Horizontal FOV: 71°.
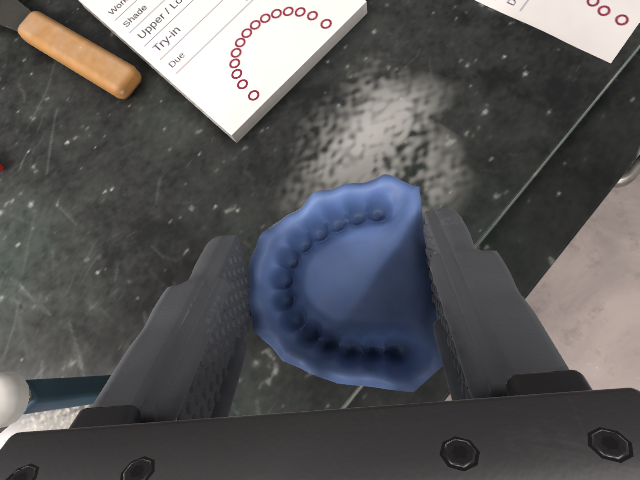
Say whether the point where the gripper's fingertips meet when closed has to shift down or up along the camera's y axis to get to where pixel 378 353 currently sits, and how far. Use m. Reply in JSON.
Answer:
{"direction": "down", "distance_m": 0.032}

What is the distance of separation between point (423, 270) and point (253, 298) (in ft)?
0.187

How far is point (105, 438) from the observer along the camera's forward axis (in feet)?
0.223

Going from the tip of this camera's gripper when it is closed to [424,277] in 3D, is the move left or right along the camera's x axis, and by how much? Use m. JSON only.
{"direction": "right", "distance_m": 0.028}

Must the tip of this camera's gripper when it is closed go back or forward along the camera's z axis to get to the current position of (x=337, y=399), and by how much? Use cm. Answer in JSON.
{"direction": "forward", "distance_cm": 5.0}

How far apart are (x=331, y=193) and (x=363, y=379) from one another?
6.3 cm

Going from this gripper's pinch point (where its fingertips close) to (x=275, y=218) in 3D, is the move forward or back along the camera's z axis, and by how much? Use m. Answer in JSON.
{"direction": "forward", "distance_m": 0.077}

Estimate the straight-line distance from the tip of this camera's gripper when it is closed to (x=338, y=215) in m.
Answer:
0.018

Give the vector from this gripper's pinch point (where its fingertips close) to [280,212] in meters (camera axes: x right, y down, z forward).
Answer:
(-0.025, -0.021, 0.077)

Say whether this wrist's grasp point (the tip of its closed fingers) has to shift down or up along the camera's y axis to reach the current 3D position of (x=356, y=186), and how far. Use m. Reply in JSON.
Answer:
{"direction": "up", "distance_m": 0.025}

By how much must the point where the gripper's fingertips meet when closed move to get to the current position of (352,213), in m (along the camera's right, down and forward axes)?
(0.007, -0.016, 0.011)

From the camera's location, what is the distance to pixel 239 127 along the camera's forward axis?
0.237 metres

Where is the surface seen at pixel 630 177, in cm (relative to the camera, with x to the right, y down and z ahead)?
(20.5, -4.1, 29.6)

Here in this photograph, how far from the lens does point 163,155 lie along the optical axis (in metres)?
0.250

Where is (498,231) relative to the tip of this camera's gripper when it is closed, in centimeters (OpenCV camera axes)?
(8.1, -1.0, 6.3)

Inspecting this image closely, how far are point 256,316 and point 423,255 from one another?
0.059 m

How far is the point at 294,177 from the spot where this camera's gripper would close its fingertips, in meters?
0.092

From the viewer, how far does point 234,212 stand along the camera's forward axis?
0.769 feet

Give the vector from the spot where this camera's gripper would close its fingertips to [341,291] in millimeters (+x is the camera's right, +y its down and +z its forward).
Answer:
(2, 10, -8)

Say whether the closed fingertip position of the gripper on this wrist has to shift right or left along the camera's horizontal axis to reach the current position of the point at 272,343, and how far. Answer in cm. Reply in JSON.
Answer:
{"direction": "left", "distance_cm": 2.1}
